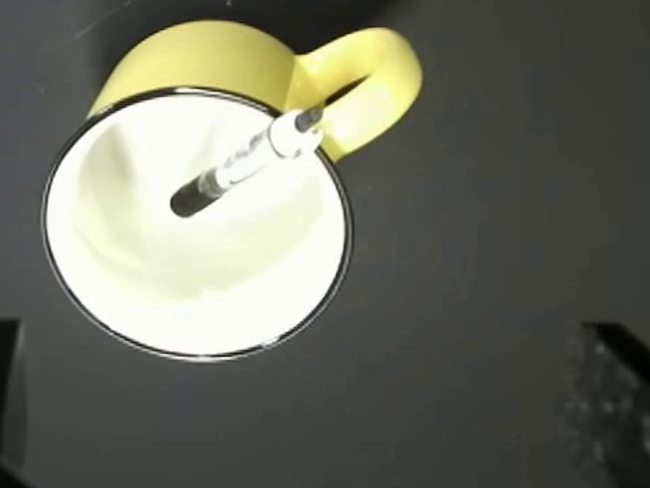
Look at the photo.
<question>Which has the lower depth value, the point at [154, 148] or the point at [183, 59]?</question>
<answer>The point at [183, 59]</answer>
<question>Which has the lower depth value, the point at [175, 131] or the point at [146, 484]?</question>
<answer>The point at [175, 131]</answer>
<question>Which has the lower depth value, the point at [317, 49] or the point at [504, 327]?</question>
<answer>The point at [317, 49]</answer>
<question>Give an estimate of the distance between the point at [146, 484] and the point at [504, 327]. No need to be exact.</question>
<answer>About 18 cm</answer>
